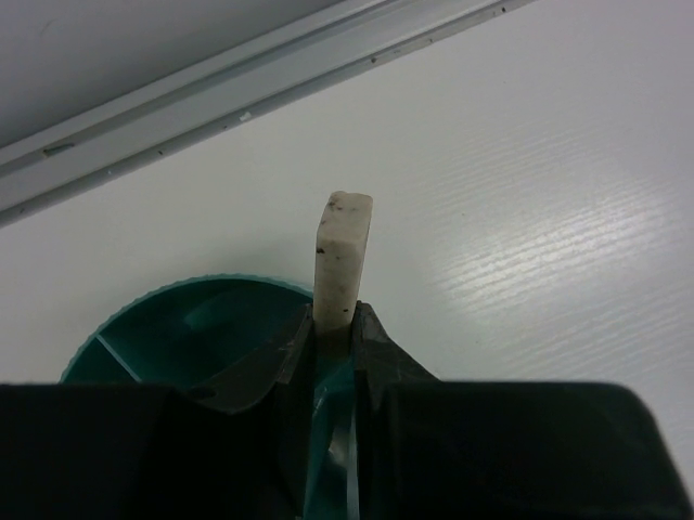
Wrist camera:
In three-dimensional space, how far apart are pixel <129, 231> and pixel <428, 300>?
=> 7 inches
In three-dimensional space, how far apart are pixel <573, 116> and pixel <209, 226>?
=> 9 inches
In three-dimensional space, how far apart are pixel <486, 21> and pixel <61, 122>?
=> 11 inches
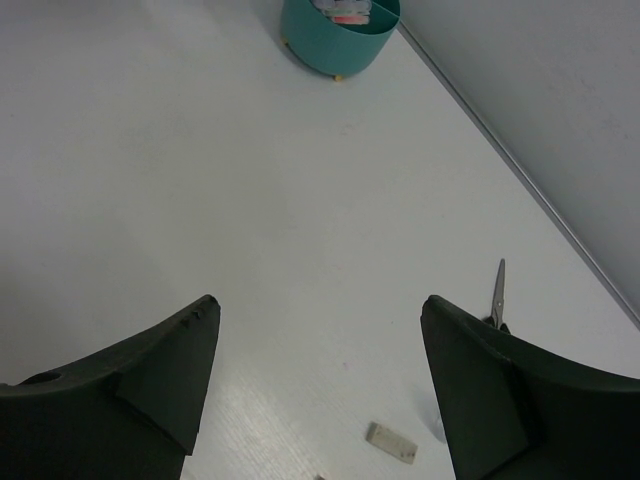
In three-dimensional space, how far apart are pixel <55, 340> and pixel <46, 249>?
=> 3 inches
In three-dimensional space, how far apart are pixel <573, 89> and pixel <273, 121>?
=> 18 inches
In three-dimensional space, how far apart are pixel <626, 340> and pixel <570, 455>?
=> 28 inches
